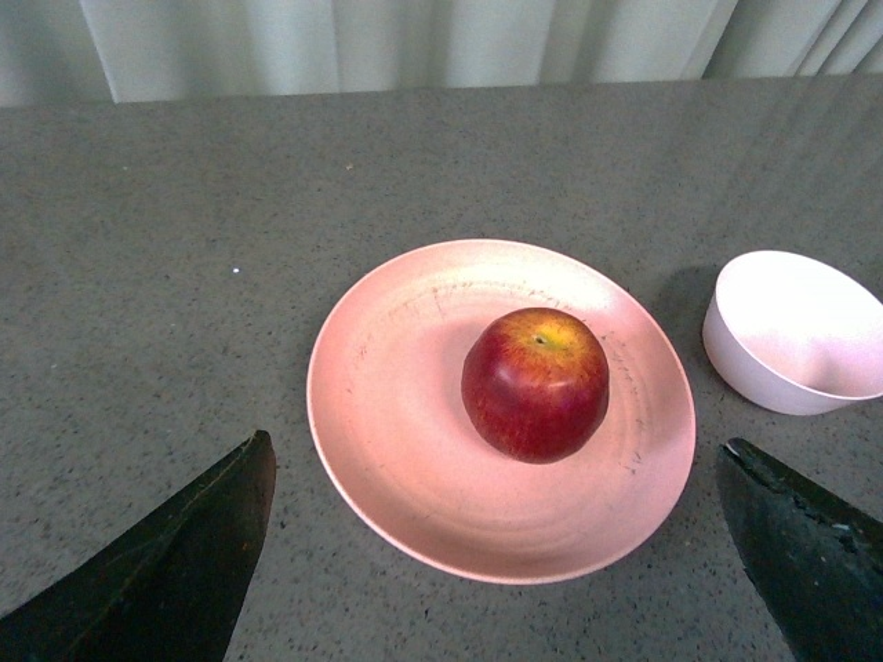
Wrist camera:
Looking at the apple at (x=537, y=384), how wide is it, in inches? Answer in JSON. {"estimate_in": 3.0}
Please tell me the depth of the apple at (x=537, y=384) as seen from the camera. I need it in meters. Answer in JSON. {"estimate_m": 0.268}
